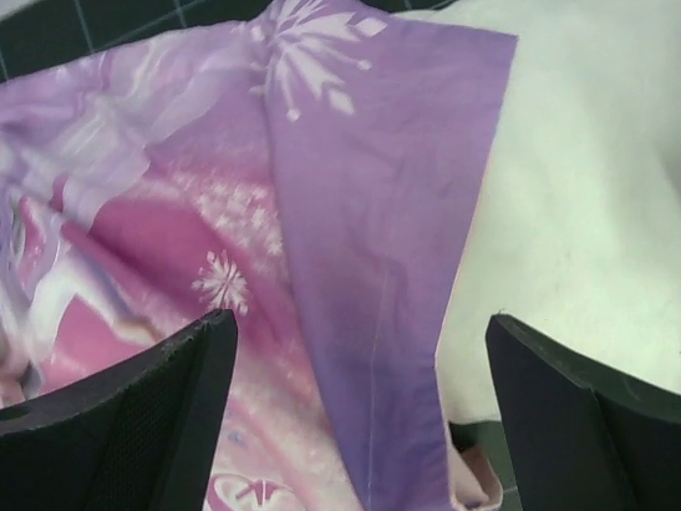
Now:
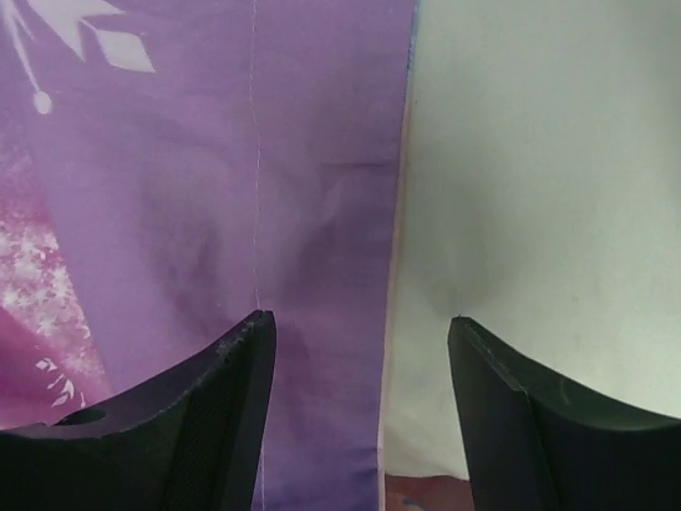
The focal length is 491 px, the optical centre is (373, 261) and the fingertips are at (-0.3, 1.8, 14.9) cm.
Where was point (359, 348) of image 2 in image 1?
[438, 281]
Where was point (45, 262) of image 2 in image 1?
[250, 204]
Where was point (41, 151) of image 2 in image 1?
[283, 137]
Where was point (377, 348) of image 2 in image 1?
[451, 281]
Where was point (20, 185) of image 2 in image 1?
[238, 160]
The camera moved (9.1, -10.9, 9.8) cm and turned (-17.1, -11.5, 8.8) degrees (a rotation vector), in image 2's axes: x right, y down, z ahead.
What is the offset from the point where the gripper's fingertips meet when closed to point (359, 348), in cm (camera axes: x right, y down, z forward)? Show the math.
In image 1: (438, 281)
Lens distortion: small
Without the rotation = (438, 281) rotated by (17.1, 11.5, -8.8) degrees = (538, 109)
Disparity in y = 109 - 348 = -239 px
Pixels from centre = 109 - 261 = -152 px
Depth = (focal length × move down - pixels from centre × move ahead) / disparity = (491 × (-10.9) - (-152) × 9.8) / (-239) = (-5351.9 - (-1489.6)) / (-239) = -3862.3 / (-239) = 16.2 cm
Right of the camera = (x - centre x) × depth / focal length = (359 - 373) × 16.2 / 491 = -0.5 cm
Down from the camera = (y - centre y) × depth / focal length = (348 - 261) × 16.2 / 491 = 2.9 cm
From the fingertips = (right, down, depth) - fingertips = (-0.5, 2.9, 16.2) - (-0.3, 1.8, 14.9) = (-0.2, 1.1, 1.3) cm
If I closed now, would that point be between the fingertips? maybe
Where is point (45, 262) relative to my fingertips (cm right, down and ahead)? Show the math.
In image 1: (250, 204)
Lens distortion: small
Without the rotation = (250, 204) rotated by (17.1, 11.5, -8.8) degrees = (327, 64)
Disparity in x = 327 - 45 = 282 px
Pixels from centre = 327 - 373 = -46 px
Depth = (focal length × move right - pixels from centre × move ahead) / disparity = (491 × 9.1 - (-46) × 9.8) / 282 = (4468.1 - (-450.8)) / 282 = 4918.9 / 282 = 17.4 cm
Right of the camera ≈ -11.8 cm
Down from the camera ≈ 0.0 cm
From the fingertips = (right, down, depth) - fingertips = (-11.8, 0.0, 17.4) - (-0.3, 1.8, 14.9) = (-11.5, -1.8, 2.5) cm
If I closed now, would that point be between the fingertips? no
